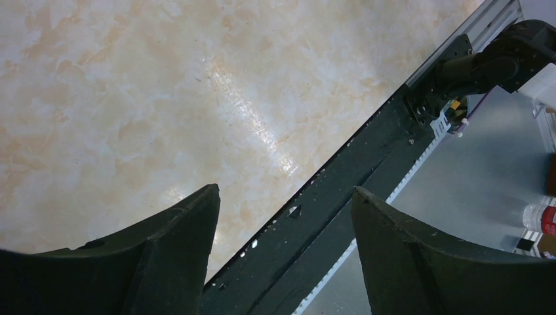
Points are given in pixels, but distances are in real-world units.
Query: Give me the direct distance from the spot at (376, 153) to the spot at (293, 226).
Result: Approximately 16.7cm.
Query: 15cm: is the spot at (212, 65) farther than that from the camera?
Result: Yes.
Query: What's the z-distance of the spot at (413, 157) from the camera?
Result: Approximately 45.8cm.
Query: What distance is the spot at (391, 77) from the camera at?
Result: Approximately 43.3cm.
